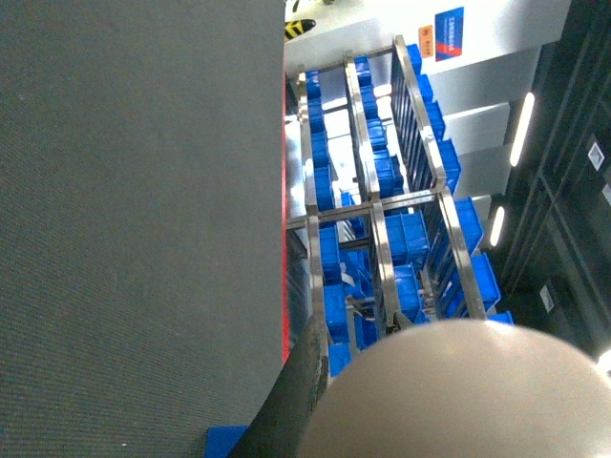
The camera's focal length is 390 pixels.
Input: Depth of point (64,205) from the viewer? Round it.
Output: About 24 cm
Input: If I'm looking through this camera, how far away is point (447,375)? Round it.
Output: About 7 cm
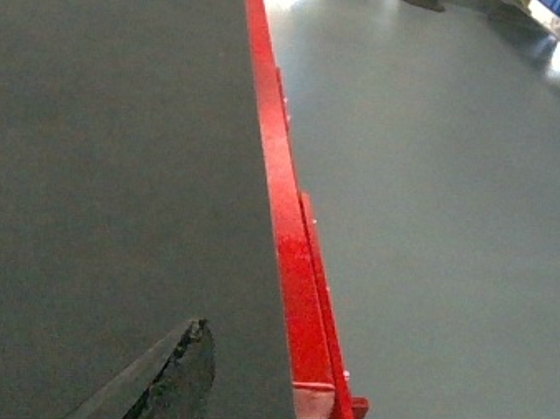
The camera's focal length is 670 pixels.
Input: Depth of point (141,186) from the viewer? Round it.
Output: About 57 cm
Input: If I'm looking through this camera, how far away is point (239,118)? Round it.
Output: About 71 cm
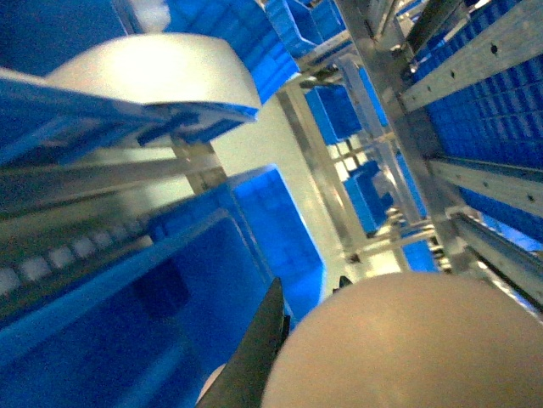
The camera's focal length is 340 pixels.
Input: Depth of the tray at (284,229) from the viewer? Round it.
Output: About 87 cm
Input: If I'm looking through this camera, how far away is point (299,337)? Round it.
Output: About 8 cm
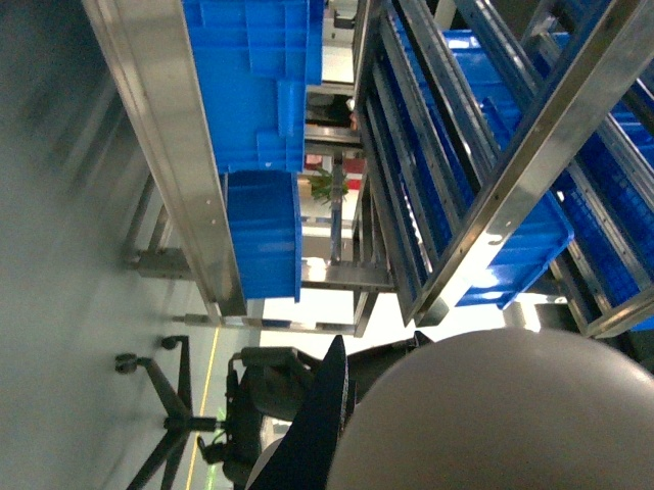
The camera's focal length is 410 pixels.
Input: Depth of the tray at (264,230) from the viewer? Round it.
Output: About 89 cm
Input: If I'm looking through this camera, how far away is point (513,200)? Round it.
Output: About 64 cm
